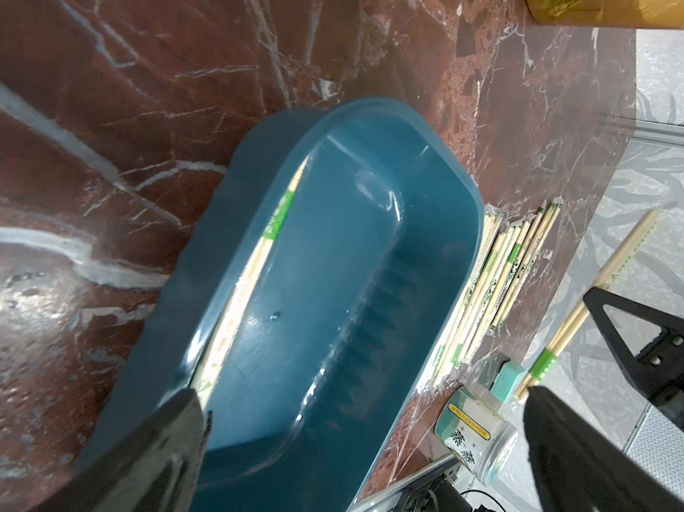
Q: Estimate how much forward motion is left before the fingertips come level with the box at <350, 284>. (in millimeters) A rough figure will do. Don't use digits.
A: one hundred twenty-seven millimetres
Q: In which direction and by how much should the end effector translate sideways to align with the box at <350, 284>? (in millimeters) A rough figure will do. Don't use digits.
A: eight millimetres left
